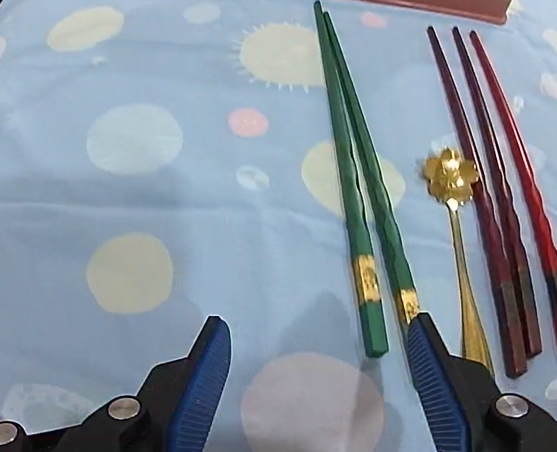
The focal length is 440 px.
3D distance between the surface at x=301, y=411 and the gold flower-bowl spoon at x=451, y=175:
126 mm
measured depth of the gold flower-bowl spoon at x=451, y=175:
193 mm
camera-to-blue planet-print tablecloth at x=69, y=189 distance:
180 mm
sensor-to-surface at x=114, y=370 distance:
141 mm
depth reading for the surface at x=149, y=351:
147 mm
